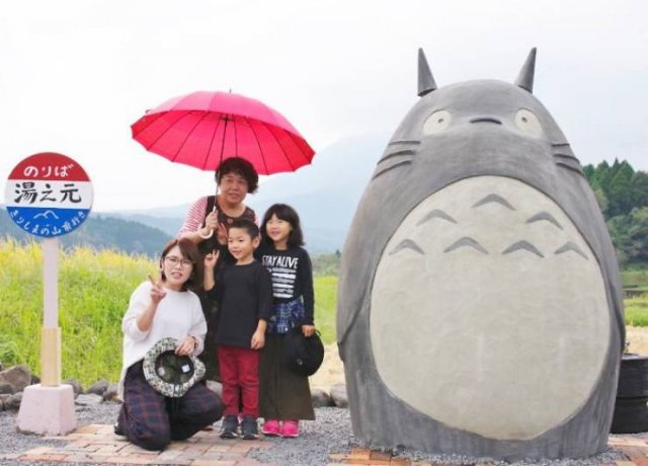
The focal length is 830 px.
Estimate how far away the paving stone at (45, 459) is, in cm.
459.0
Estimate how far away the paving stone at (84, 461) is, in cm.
459.0
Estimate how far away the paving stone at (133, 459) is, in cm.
455.1
